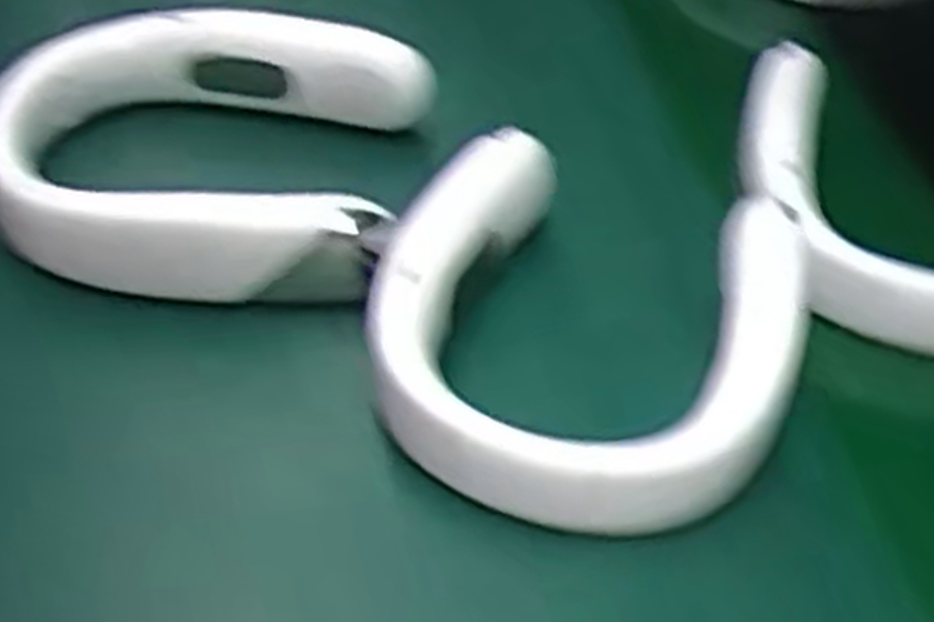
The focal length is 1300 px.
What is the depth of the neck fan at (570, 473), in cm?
56.9
